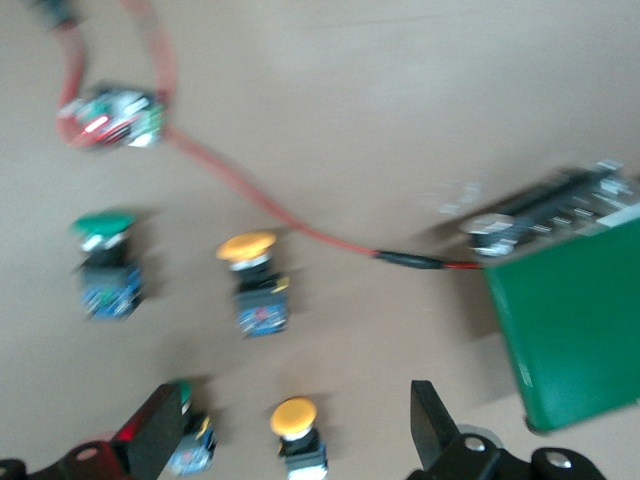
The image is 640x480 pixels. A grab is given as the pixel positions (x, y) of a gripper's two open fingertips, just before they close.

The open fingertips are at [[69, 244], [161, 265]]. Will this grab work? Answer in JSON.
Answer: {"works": true}

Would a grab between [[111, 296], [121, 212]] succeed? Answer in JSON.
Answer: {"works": false, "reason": "finger_hits_object"}

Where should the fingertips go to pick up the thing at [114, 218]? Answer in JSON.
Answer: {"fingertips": [[77, 260], [151, 264]]}

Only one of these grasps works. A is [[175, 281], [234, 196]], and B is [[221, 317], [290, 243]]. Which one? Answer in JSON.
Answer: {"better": "B", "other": "misses"}

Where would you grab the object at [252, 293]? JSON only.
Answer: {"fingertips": [[224, 287], [296, 273]]}

